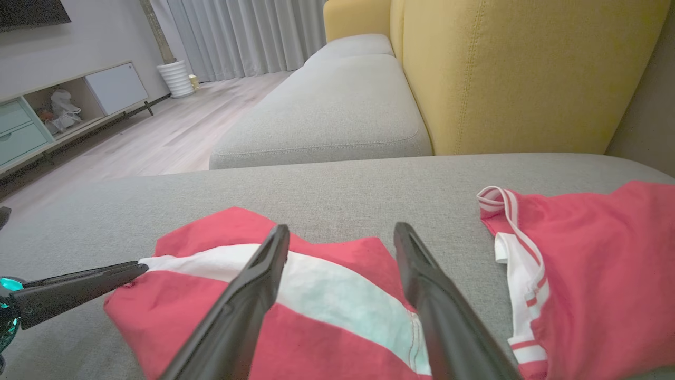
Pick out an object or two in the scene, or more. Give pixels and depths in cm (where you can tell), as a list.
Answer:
- red jersey garment [173, 316]: 15.9 cm
- broad white band [327, 296]

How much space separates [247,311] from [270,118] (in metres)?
0.701

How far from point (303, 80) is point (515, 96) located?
80.6 cm

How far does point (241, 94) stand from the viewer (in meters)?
2.746

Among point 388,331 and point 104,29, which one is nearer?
point 388,331

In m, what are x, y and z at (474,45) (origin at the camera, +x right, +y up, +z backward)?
(0.221, 0.267, -0.410)

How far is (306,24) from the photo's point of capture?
10.444ft

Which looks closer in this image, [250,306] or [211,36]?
[250,306]

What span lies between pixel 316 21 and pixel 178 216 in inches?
144.01

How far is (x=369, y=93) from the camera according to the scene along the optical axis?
2.515 ft

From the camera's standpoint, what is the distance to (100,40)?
7.720ft

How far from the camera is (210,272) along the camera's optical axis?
0.175 meters

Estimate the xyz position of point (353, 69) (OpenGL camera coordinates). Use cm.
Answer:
(6.5, 57.6, -105.4)

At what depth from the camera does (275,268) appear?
3.45 inches

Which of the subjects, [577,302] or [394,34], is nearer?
[577,302]

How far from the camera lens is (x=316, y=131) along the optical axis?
2.019 feet

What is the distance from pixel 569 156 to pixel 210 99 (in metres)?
3.104

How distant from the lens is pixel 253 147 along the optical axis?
0.625 m
